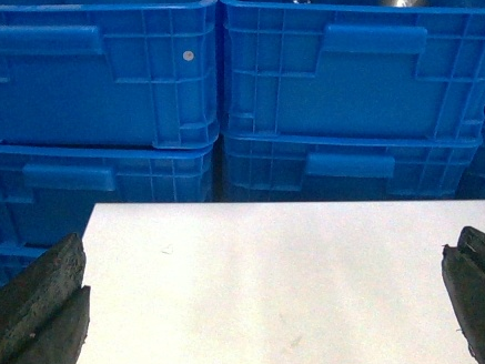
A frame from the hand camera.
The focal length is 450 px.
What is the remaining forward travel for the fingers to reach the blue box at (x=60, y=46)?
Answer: Estimated 0.336 m.
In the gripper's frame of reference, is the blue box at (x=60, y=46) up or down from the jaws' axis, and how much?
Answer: It's 0.071 m down.
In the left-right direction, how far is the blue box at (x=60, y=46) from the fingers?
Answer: For the blue box at (x=60, y=46): 0.167 m left.
